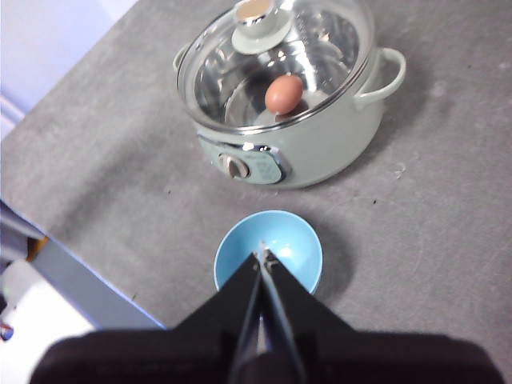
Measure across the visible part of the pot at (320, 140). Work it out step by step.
Physical size ≈ 23.4 cm
Opposite edges: (204, 148), (373, 23)
Size in pixels = √((373 − 204)² + (148 − 23)²) = 210 px
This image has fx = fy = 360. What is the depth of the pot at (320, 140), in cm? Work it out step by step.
Distance from the camera = focal length × physical size / size in pixels = 360 × 23.4 / 210 = 40.1 cm
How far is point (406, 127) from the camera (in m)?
0.472
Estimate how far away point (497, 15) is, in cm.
51.7
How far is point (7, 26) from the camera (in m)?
1.256
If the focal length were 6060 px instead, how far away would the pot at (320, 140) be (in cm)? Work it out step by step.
Distance from the camera = focal length × physical size / size in pixels = 6060 × 23.4 / 210 = 675.3 cm
